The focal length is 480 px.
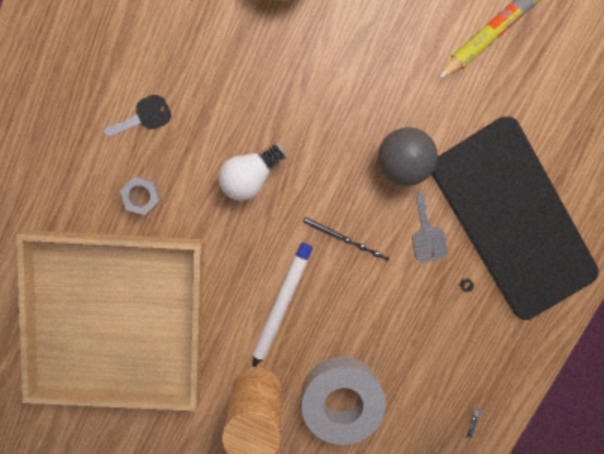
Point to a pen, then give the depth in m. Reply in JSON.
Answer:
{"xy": [281, 302], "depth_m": 0.382}

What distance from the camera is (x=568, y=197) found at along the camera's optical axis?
388 mm

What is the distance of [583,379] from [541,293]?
4.117 feet

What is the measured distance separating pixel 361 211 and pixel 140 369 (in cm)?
22.2

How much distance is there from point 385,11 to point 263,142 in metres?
0.131

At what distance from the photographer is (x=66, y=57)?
1.165ft

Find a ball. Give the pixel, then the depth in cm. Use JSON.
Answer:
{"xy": [407, 157], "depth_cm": 33.5}

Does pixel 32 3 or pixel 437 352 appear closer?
pixel 32 3

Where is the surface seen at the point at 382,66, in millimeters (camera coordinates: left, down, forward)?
(-60, -120, 365)

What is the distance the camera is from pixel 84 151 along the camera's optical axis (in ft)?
1.205

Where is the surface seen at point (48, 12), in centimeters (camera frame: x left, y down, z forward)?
(18.5, -15.7, 34.9)

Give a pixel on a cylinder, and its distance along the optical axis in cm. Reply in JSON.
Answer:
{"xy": [253, 415], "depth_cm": 33.5}

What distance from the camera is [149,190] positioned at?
361mm

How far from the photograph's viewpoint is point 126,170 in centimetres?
37.1

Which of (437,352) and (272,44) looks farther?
(437,352)

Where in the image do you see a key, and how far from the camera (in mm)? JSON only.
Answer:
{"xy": [427, 236], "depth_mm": 385}

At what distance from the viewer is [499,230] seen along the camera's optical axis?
1.252ft

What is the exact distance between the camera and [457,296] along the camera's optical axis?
398 millimetres

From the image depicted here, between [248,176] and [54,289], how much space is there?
185 millimetres

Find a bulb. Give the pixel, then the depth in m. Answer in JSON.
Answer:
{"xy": [248, 172], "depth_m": 0.344}

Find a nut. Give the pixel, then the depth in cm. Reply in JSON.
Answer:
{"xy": [131, 199], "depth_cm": 36.6}

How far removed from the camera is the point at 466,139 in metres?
0.372
